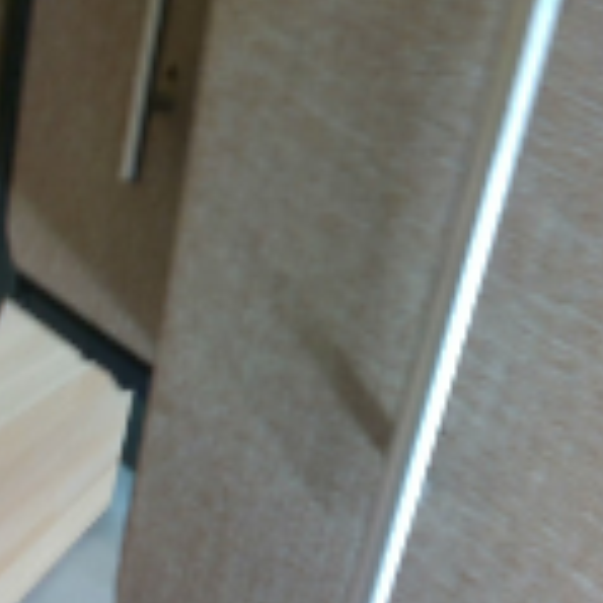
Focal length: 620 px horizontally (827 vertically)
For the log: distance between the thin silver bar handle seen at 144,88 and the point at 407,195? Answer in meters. about 0.240 meters
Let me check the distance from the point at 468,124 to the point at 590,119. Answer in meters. about 0.034 meters
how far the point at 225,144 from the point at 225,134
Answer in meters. about 0.003 meters
